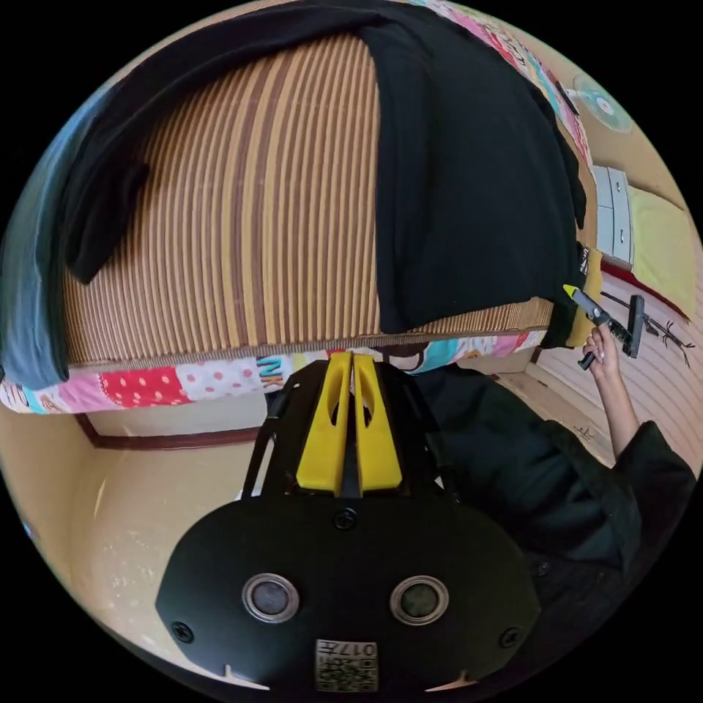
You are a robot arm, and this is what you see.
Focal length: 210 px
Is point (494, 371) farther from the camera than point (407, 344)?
yes

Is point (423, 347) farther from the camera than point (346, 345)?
yes

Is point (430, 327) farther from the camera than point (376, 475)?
yes

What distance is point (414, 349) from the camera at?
31.5 centimeters

